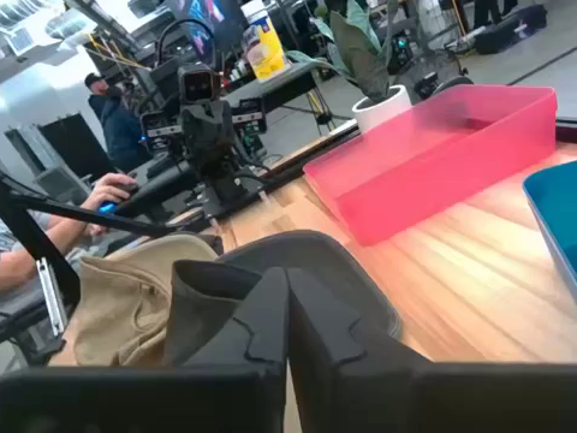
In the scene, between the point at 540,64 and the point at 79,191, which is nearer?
the point at 540,64

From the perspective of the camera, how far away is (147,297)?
1.538 feet

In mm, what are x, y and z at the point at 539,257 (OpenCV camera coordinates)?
(199, 33, 331)

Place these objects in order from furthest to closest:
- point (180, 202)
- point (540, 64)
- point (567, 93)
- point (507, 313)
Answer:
1. point (540, 64)
2. point (567, 93)
3. point (180, 202)
4. point (507, 313)

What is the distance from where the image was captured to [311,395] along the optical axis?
78mm

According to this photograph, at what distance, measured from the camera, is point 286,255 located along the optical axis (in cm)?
40.5

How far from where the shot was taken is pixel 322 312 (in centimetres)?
7.8

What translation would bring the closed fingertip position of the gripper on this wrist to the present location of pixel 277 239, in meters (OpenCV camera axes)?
(-0.013, 0.006, 0.304)

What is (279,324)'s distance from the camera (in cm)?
7.2

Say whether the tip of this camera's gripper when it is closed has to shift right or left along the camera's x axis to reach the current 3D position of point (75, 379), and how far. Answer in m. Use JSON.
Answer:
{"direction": "left", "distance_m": 0.018}

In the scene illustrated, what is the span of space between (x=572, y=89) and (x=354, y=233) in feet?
9.368

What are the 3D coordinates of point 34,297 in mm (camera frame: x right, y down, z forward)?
(-543, 174, 777)

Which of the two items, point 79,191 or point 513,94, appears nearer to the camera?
point 513,94

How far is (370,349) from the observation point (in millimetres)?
64

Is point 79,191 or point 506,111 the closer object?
point 506,111

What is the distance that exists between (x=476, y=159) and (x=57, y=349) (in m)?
0.635

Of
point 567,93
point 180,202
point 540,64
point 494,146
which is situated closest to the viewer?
point 494,146

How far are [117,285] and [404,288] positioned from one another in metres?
0.342

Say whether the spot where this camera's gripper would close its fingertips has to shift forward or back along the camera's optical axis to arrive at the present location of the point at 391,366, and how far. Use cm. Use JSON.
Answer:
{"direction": "back", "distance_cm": 5.0}

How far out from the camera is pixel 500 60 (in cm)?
377.8

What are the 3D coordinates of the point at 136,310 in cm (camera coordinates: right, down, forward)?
(-18.7, 11.6, 46.1)

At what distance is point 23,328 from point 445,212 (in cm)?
78.3

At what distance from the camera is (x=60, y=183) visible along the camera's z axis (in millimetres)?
3751

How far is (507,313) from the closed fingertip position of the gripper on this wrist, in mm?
251

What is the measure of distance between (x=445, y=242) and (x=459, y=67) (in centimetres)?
303.3

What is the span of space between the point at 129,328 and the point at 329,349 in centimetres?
44.6

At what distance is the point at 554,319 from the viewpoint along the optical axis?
278 millimetres
